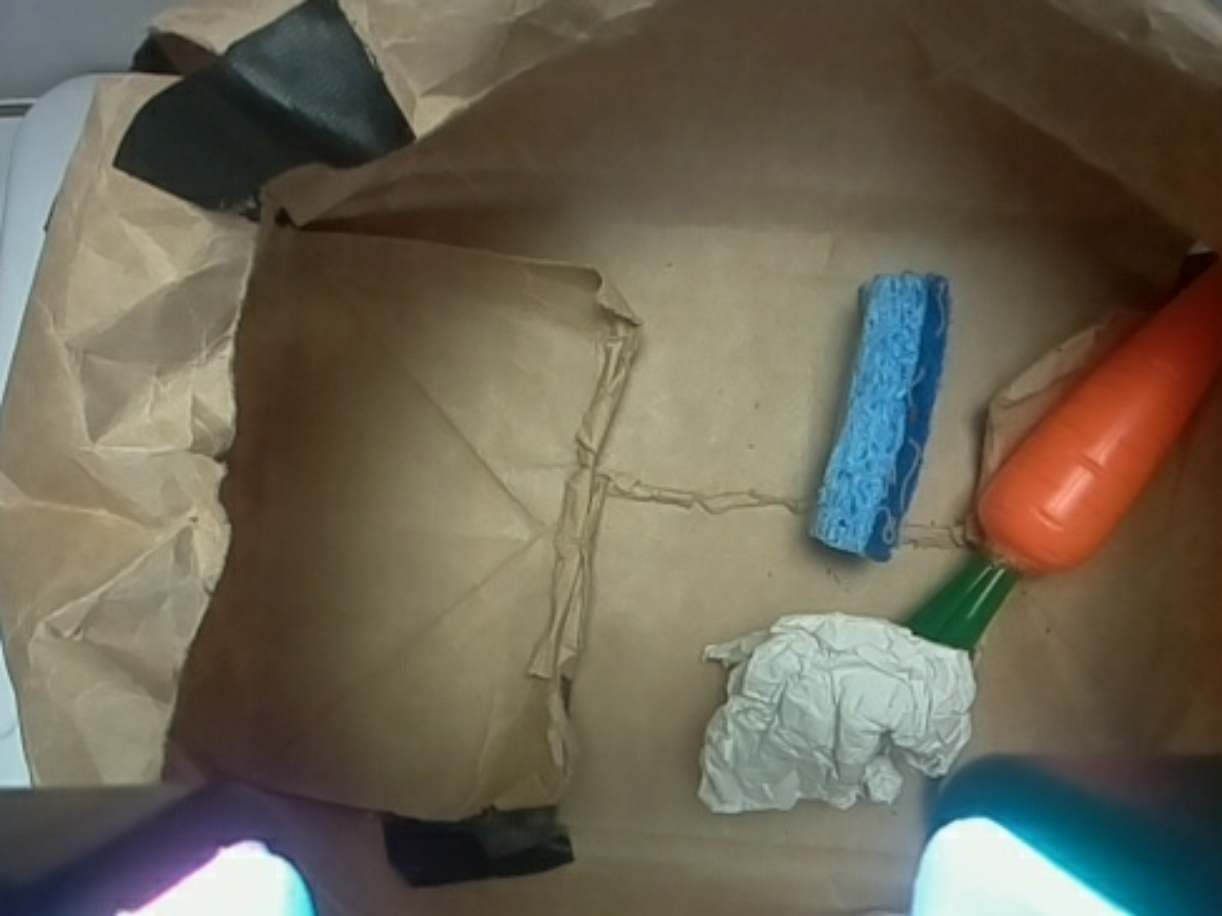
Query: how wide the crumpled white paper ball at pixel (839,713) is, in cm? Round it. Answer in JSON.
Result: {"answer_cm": 6}
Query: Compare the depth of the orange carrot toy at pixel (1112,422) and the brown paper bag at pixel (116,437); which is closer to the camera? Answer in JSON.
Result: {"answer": "brown paper bag"}
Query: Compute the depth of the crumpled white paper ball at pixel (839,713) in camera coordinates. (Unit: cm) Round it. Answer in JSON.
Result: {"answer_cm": 18}
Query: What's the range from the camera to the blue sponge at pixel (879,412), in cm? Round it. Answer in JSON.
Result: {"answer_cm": 19}
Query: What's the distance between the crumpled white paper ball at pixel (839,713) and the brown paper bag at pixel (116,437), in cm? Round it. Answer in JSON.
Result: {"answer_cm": 15}
